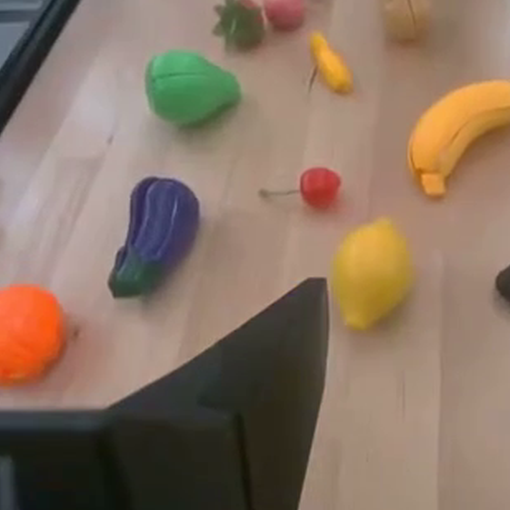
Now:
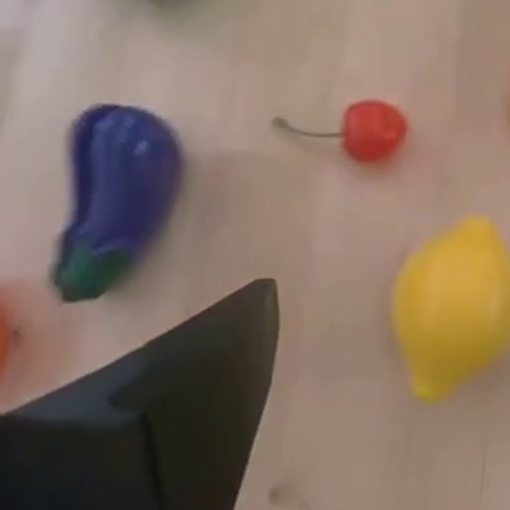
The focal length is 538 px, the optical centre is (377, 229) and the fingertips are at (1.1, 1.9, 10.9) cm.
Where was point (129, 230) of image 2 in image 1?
[164, 250]
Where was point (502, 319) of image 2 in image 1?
[398, 273]
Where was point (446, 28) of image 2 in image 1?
[366, 134]
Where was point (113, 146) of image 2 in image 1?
[157, 199]
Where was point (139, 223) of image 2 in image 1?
[171, 248]
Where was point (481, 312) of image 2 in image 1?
[384, 268]
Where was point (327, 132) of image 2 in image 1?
[291, 190]
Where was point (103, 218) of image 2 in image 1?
[148, 240]
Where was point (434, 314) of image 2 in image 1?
[355, 267]
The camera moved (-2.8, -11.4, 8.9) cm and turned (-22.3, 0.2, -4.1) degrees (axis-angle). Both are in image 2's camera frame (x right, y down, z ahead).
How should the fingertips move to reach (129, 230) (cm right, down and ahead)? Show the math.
Same point in image 1: (164, 250)
Lens distortion: small
Corrected for the turn = (164, 250) rotated by (22.3, -0.2, 4.1) degrees = (154, 15)
Disparity in y = 15 − 230 = -215 px
Pixels from centre = 15 − 229 = -214 px
Depth = (focal length × move down − pixels from centre × move ahead) / disparity = (538 × (-11.4) − (-214) × 8.9) / (-215) = (-6133.2 − (-1904.6)) / (-215) = -4228.6 / (-215) = 19.7 cm
Right of the camera = (x − centre x) × depth / focal length = (129 − 377) × 19.7 / 538 = -9.1 cm
Down from the camera = (y − centre y) × depth / focal length = (230 − 229) × 19.7 / 538 = 0.0 cm
Offset = (right, down, depth) − fingertips = (-9.1, 0.0, 19.7) − (1.1, 1.9, 10.9) = (-10.2, -1.9, 8.8) cm
Between the fingers? no
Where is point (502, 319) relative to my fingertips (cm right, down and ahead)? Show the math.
Same point in image 1: (398, 273)
Lens distortion: small
Corrected for the turn = (398, 273) rotated by (22.3, -0.2, 4.1) degrees = (401, 60)
Disparity in y = 60 − 319 = -259 px
Pixels from centre = 60 − 229 = -169 px
Depth = (focal length × move down − pixels from centre × move ahead) / disparity = (538 × (-11.4) − (-169) × 8.9) / (-259) = (-6133.2 − (-1504.1)) / (-259) = -4629.1 / (-259) = 17.9 cm
Right of the camera = (x − centre x) × depth / focal length = (502 − 377) × 17.9 / 538 = 4.2 cm
Down from the camera = (y − centre y) × depth / focal length = (319 − 229) × 17.9 / 538 = 3.0 cm
Offset = (right, down, depth) − fingertips = (4.2, 3.0, 17.9) − (1.1, 1.9, 10.9) = (3.1, 1.1, 7.0) cm
Between the fingers? no
